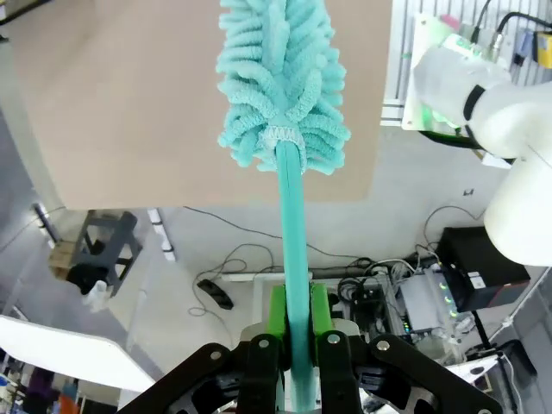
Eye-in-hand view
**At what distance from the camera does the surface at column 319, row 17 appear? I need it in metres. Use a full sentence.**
Looking through the camera, the surface at column 319, row 17 is about 0.130 m away.

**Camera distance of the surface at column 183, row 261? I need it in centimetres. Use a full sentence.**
From where the picture was taken, the surface at column 183, row 261 is about 195.3 cm away.

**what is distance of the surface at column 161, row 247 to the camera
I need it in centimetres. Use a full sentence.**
Along the camera's viewing axis, the surface at column 161, row 247 is 185.8 cm out.

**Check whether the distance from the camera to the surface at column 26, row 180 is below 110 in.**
Yes.

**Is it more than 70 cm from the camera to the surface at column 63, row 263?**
Yes.

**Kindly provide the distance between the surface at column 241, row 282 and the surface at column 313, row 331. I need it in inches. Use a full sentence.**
As the crow flies, the surface at column 241, row 282 to the surface at column 313, row 331 is 80.1 in.

